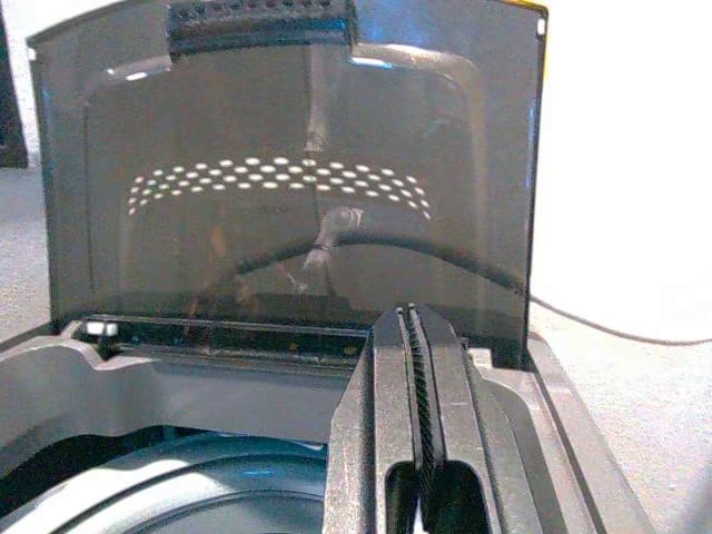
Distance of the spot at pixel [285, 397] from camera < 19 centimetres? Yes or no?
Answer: No.
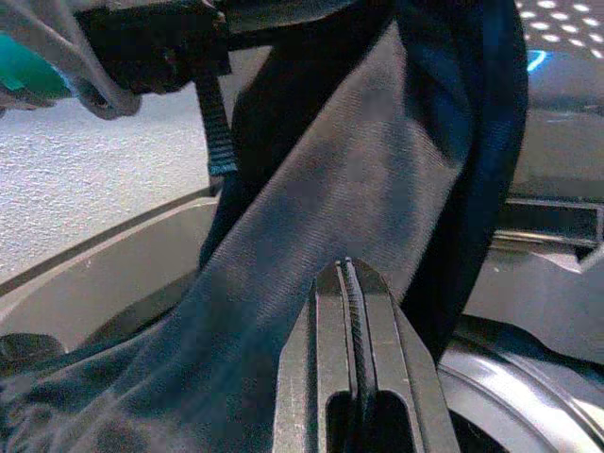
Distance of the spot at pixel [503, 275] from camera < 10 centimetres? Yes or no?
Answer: No.
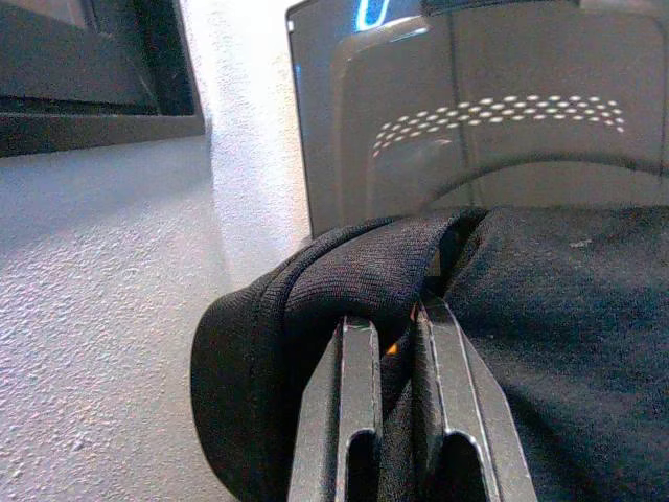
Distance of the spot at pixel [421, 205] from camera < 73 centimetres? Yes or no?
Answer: Yes.
